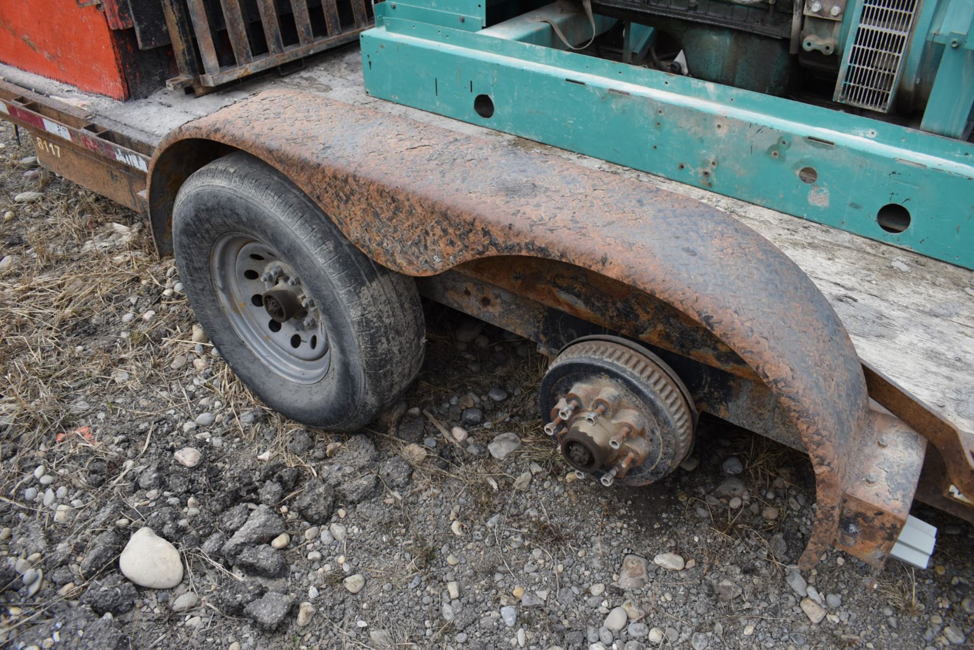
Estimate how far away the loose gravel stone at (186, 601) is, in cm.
216.6
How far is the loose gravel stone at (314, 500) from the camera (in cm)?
241.2
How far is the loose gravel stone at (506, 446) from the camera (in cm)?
259.8
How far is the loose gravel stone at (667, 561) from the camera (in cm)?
222.3
